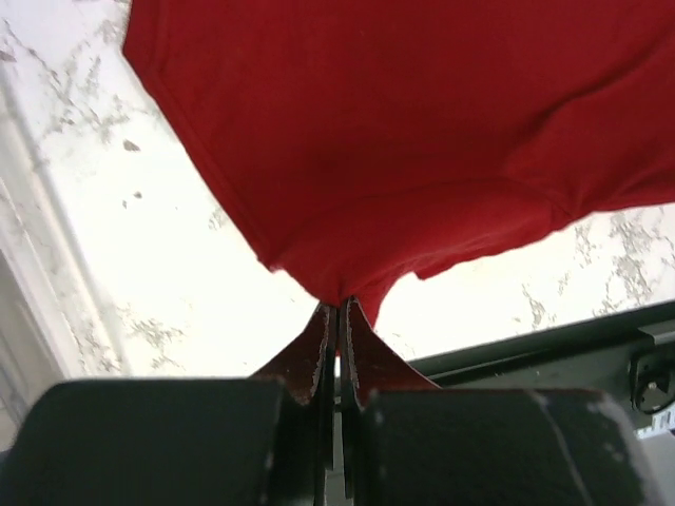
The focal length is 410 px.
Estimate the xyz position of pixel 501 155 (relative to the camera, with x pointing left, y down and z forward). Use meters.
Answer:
(-0.123, -0.078, 0.320)

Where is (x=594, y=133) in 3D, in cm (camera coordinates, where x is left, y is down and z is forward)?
(-20.2, -9.8, 33.0)

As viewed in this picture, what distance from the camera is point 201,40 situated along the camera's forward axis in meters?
0.266

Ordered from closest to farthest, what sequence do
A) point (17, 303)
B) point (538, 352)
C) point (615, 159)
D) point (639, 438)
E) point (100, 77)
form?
point (100, 77)
point (17, 303)
point (615, 159)
point (538, 352)
point (639, 438)

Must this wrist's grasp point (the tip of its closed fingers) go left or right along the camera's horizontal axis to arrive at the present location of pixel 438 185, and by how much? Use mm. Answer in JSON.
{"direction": "right", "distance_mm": 74}

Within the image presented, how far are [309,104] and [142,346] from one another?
22.6 centimetres

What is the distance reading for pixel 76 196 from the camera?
0.285 metres

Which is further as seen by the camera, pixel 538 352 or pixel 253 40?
pixel 538 352

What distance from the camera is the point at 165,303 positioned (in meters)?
0.318

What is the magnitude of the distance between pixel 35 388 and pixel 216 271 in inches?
6.44

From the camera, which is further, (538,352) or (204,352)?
(538,352)

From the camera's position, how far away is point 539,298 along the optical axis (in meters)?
0.381

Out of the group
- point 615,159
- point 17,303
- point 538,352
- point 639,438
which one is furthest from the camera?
point 639,438

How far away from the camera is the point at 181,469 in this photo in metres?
0.030

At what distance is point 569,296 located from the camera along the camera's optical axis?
1.267ft

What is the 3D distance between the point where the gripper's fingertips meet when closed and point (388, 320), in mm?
217

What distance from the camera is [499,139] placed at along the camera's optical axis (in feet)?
1.047

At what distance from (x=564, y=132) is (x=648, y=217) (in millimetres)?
134

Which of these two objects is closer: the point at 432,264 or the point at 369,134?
the point at 369,134

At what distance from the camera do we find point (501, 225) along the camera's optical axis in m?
0.328

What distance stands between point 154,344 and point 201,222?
0.107m

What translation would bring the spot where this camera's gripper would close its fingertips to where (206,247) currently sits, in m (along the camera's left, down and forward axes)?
(0.102, -0.025, 0.162)

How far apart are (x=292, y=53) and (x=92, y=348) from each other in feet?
0.875

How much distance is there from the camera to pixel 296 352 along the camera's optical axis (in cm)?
9.4

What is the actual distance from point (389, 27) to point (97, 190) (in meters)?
0.232

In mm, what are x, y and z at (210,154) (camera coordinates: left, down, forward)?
(93, -71, 289)

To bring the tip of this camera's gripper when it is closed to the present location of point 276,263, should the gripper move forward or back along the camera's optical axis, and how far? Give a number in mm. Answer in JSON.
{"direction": "forward", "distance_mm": 165}
